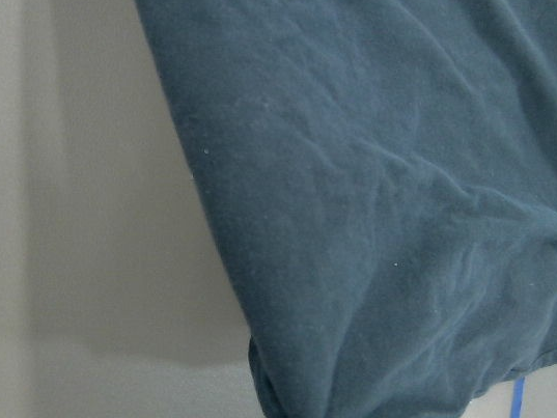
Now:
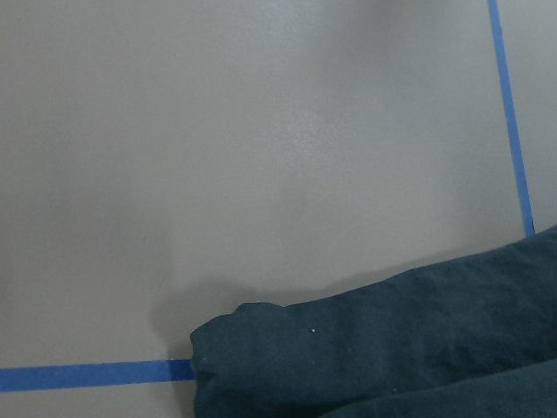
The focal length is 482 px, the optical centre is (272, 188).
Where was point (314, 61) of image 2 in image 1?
out of view
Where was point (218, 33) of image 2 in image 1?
out of view
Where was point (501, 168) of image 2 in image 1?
out of view
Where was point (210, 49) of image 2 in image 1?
out of view
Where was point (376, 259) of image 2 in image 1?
out of view
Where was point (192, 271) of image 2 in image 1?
out of view
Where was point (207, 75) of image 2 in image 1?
out of view
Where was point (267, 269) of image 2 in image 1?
out of view
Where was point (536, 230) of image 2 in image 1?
out of view
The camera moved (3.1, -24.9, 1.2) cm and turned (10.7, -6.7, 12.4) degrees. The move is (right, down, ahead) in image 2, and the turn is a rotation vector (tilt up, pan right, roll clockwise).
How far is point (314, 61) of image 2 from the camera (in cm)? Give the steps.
Match in image 1: out of view, so can't triangulate
Estimated depth ≈ 31.1 cm
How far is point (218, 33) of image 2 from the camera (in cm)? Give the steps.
Match in image 1: out of view, so can't triangulate
Estimated depth ≈ 29.2 cm
